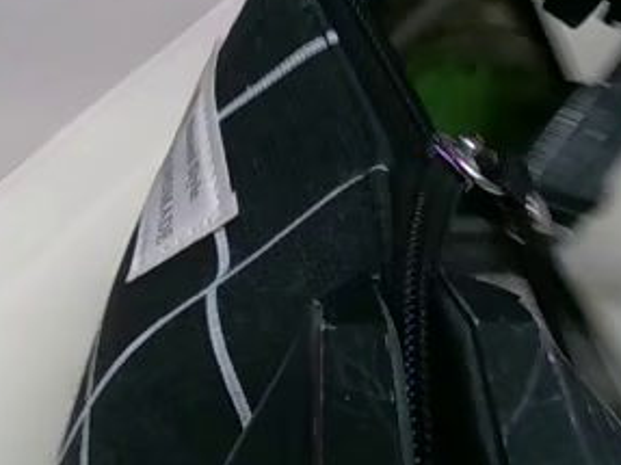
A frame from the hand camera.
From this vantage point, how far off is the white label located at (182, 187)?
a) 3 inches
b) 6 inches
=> b) 6 inches
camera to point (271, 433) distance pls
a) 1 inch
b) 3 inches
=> b) 3 inches
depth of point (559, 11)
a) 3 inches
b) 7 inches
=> b) 7 inches
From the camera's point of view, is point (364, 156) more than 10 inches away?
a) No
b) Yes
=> a) No
